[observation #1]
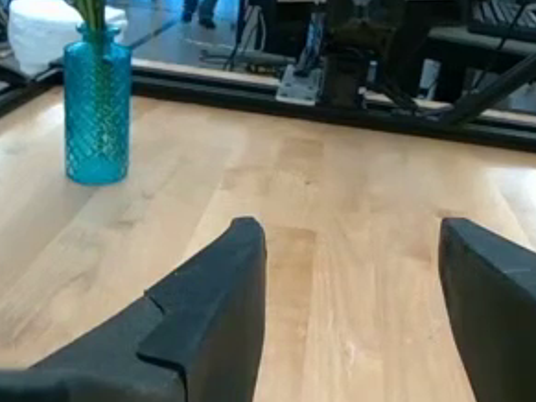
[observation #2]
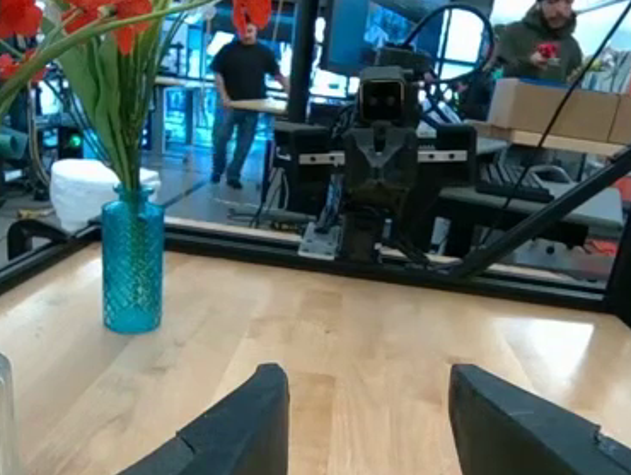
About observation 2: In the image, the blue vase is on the left.
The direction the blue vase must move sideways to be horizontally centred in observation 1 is right.
